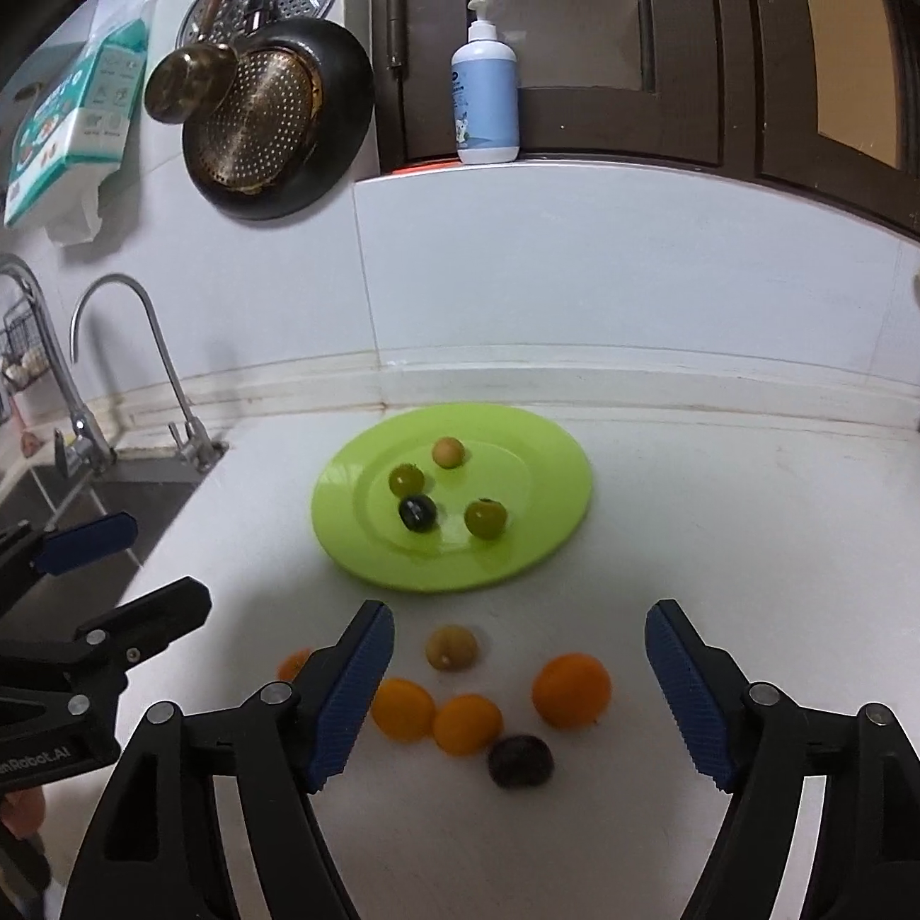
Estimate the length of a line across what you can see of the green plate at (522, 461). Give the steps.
Physical span ≈ 21.6 cm
Opposite edges: (313, 525), (590, 469)
Span in pixels = √((590 − 313)² + (525 − 469)²) = 283 px
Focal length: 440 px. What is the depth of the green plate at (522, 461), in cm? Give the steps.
Depth = focal length × physical span ÷ span in pixels = 440 × 21.6 ÷ 283 = 33.6 cm
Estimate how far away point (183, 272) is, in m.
0.363
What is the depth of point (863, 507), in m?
0.318
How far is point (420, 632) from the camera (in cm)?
25.3
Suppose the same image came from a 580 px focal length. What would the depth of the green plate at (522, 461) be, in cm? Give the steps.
Depth = focal length × physical span ÷ span in pixels = 580 × 21.6 ÷ 283 = 44.3 cm
